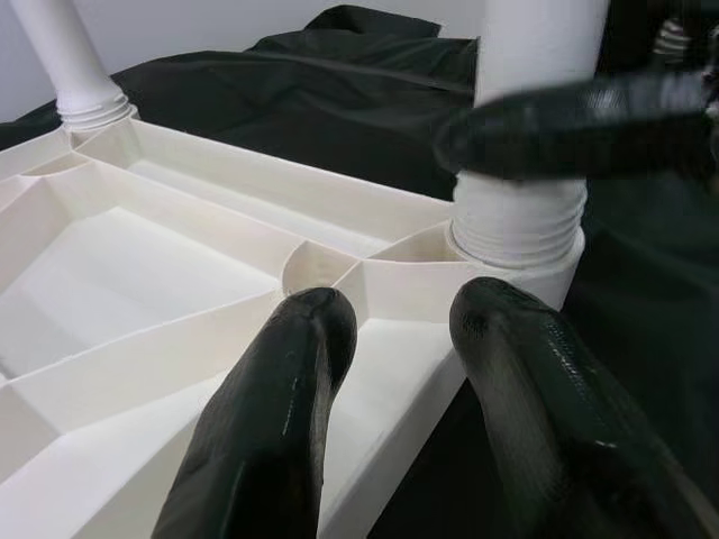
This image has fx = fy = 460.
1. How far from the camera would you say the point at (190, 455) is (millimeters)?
61 millimeters.
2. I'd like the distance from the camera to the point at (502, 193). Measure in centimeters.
15.5 centimeters.
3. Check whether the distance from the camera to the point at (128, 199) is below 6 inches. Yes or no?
No.
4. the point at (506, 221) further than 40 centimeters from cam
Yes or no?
No.
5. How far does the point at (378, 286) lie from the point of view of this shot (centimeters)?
17.7 centimeters.
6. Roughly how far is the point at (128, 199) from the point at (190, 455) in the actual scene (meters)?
0.262 meters.
